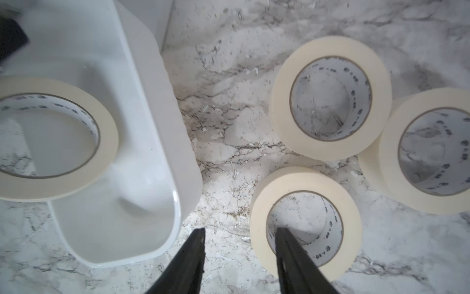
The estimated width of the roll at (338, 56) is 115 mm.
